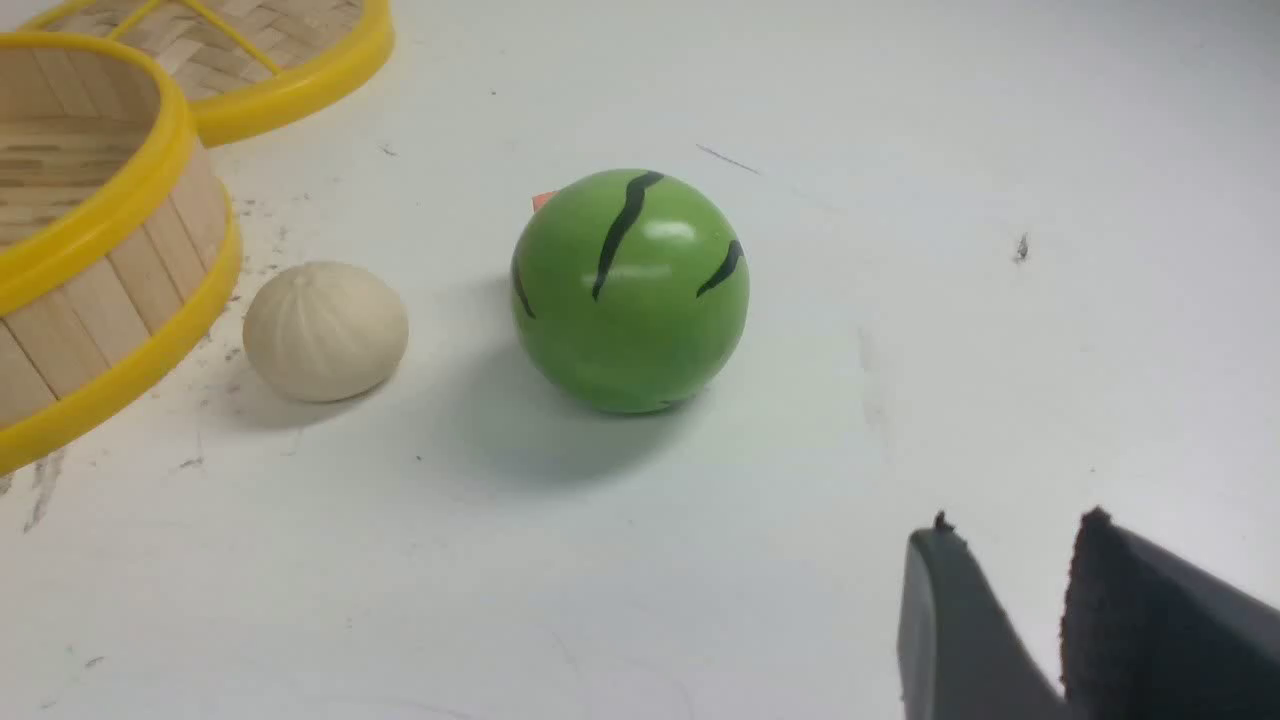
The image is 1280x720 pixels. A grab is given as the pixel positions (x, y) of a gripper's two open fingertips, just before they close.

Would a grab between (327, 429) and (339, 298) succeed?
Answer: Yes

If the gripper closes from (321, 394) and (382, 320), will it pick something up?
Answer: No

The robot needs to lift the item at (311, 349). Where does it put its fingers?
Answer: [[209, 383], [458, 338]]

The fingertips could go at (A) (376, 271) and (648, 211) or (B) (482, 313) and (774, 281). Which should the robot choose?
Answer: B

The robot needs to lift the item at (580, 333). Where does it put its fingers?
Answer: [[484, 323], [772, 267]]

